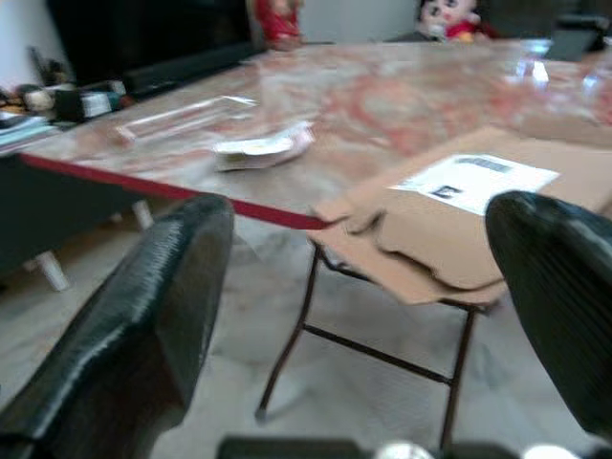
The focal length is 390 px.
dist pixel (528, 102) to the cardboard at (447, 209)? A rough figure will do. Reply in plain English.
That's roughly 321mm.
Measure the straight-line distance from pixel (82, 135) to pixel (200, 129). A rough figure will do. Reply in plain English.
Straight line: 194mm.
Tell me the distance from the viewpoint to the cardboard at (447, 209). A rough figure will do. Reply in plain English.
I'd estimate 287mm.
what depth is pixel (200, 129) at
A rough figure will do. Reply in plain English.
I'd estimate 533mm.
